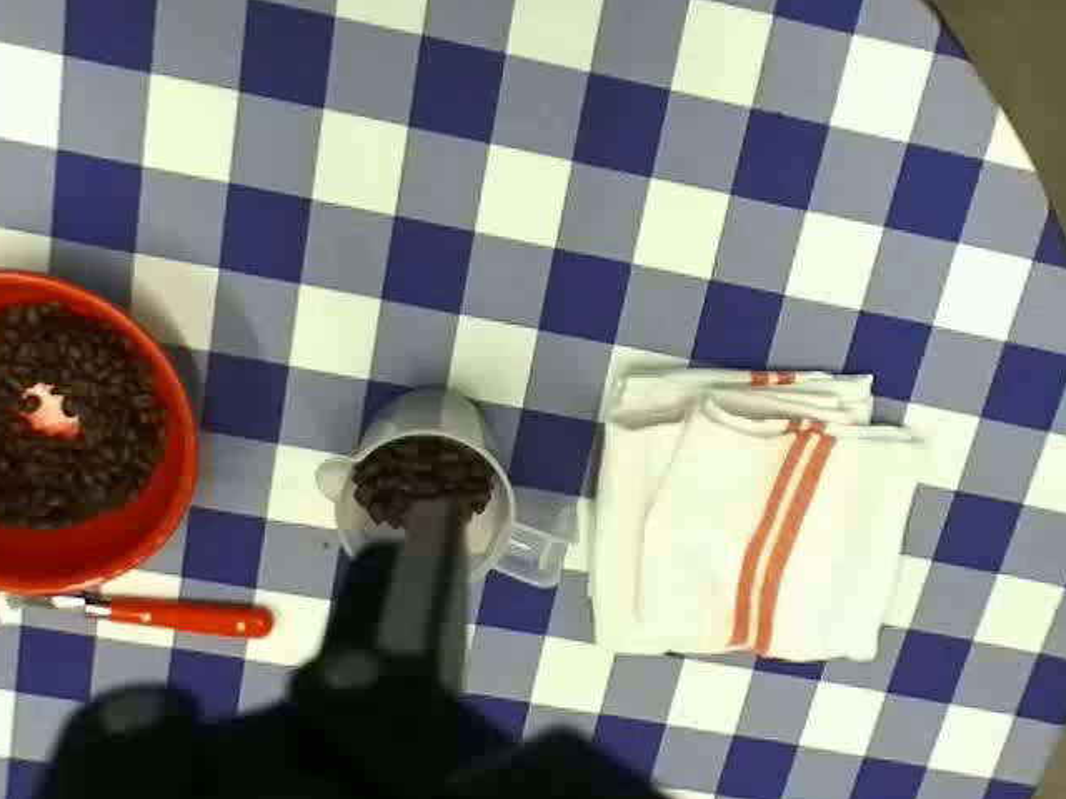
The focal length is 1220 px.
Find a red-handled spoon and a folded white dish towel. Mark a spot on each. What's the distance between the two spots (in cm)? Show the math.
Red-handled spoon: pixel (164, 615), depth ≈ 65.9 cm
Folded white dish towel: pixel (758, 526), depth ≈ 65.3 cm
Difference across the image ≈ 32.3 cm
Depth difference = 65.9 - 65.3 = 0.6 cm
Distance = sqrt(difference across the image^2 + depth difference^2) = sqrt(32.3^2 + 0.6^2) = 32.3 cm
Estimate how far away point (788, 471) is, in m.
0.639
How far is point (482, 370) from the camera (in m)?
0.631
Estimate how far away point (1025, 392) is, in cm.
65.7
